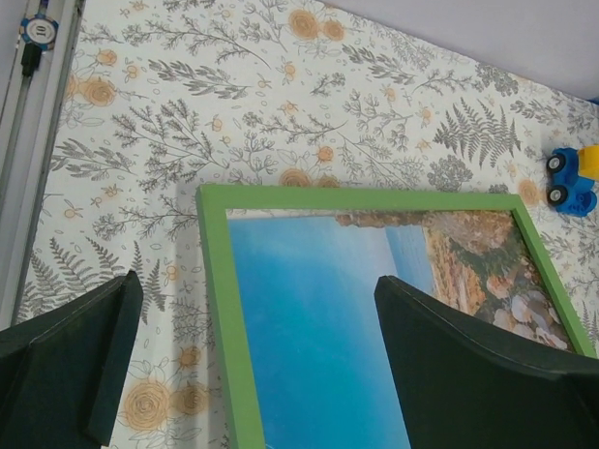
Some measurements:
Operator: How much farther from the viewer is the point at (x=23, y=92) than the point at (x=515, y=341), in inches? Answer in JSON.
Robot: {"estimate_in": 12.2}
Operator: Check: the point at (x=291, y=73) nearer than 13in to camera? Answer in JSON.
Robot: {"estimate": false}
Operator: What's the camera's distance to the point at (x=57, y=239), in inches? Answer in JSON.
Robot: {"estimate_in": 14.0}
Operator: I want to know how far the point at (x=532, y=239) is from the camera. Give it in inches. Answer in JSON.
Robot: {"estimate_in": 22.3}
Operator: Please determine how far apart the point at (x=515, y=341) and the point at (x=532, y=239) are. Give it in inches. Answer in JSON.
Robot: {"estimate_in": 21.3}
